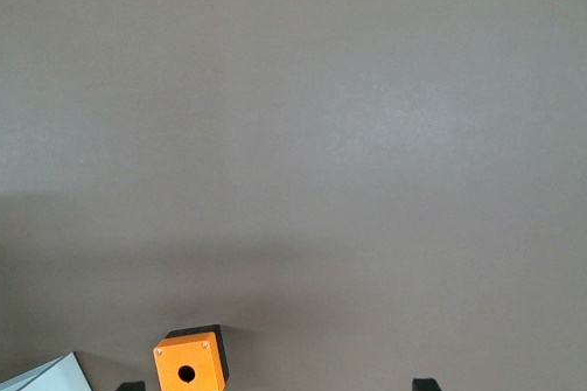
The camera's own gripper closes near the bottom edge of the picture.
Operator: Tell me the distance from the viewpoint to the orange box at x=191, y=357. (Unit: cm)
Robot: 55.9
Operator: Where does the orange box sit laterally compared with the fingertips? (Unit: cm)
Robot: 13.2 to the left
